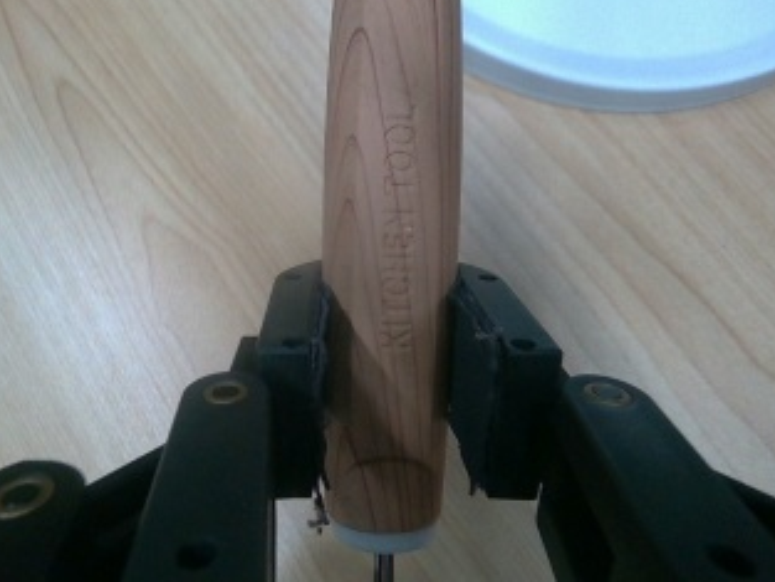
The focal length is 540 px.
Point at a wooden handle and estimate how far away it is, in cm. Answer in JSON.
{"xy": [394, 80], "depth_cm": 8.4}
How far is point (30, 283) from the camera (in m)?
0.167
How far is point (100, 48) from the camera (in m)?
0.185
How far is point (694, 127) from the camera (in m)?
0.174
